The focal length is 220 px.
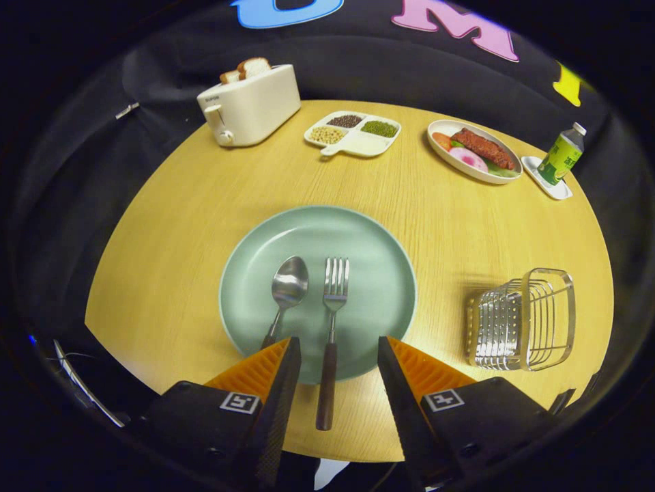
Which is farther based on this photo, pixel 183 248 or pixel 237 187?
pixel 237 187

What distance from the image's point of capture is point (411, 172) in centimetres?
31.7

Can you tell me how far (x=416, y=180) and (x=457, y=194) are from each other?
68mm

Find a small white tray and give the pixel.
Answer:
(558, 193)

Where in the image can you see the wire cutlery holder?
[522,321]

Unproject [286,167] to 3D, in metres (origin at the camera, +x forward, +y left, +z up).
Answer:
(0.344, 0.068, 0.149)

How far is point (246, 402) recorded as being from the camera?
0.06 m

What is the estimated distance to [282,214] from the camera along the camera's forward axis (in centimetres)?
25.6

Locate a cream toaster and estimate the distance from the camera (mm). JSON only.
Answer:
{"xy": [250, 106], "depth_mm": 303}

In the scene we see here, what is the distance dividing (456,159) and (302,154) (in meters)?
0.26

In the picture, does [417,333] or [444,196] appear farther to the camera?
[444,196]

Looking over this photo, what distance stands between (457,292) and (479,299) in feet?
0.13

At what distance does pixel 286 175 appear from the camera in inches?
13.09

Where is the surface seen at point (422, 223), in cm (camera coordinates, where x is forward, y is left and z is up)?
(26.8, -12.2, 3.4)

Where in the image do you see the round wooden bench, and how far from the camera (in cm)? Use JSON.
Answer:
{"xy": [171, 225], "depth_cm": 31.0}

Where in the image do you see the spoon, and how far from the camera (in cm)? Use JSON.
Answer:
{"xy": [287, 287], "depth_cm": 23.0}

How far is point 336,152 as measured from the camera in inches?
13.90

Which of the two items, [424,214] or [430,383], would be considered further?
[424,214]

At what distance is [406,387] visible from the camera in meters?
0.08

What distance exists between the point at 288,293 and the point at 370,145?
0.997 feet

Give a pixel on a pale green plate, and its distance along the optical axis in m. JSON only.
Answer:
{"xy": [369, 239], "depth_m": 0.252}

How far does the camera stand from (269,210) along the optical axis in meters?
0.30

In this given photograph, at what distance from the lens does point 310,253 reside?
0.25 meters
